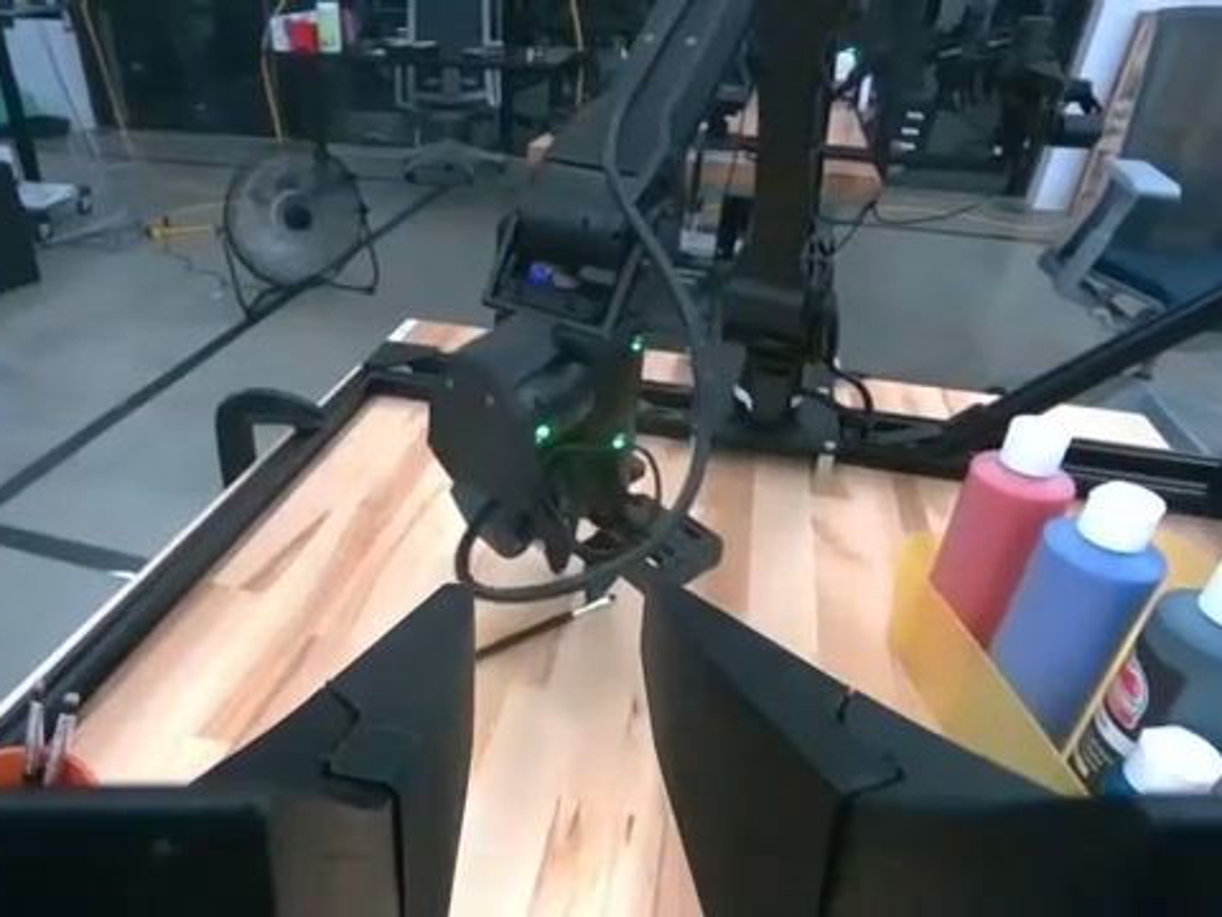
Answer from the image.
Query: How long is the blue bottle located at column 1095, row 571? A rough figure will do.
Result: 11 centimeters
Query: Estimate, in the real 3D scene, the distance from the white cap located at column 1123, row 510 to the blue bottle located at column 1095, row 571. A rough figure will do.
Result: 3 centimeters
